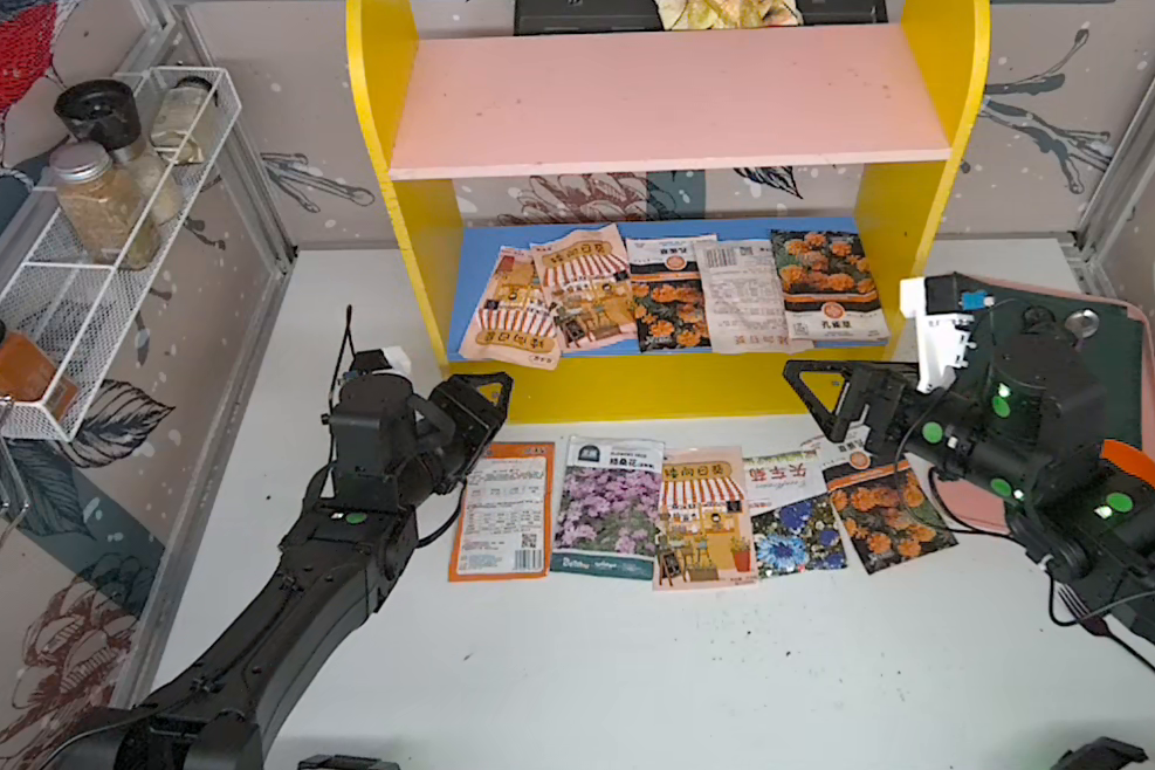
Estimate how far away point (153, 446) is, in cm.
98.1
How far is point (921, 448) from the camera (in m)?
0.648
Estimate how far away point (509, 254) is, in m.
1.027
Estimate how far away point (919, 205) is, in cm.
79.3
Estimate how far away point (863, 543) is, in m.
0.933
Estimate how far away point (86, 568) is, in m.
0.864
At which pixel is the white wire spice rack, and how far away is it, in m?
(81, 265), 0.786 m
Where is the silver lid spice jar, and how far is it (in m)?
(101, 207), 0.725 m
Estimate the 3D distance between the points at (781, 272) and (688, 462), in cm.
25.0
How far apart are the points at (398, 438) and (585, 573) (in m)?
0.332
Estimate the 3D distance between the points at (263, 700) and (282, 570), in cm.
12.6
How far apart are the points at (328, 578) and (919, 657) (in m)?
0.600
